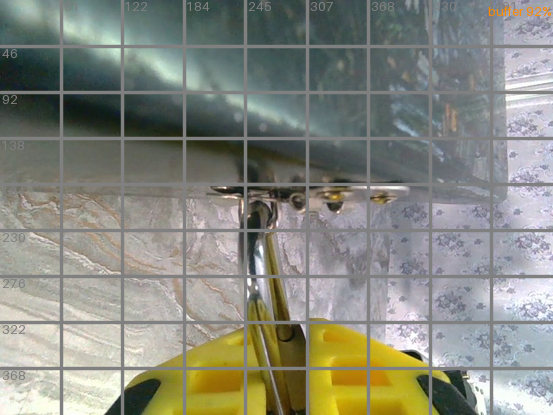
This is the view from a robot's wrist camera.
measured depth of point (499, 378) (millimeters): 539
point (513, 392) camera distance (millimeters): 525
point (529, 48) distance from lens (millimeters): 591
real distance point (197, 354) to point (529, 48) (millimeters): 759
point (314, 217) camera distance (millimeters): 294
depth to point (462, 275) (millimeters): 614
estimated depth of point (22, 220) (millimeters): 99
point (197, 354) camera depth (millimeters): 70
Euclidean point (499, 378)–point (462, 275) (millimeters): 170
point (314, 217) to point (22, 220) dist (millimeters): 222
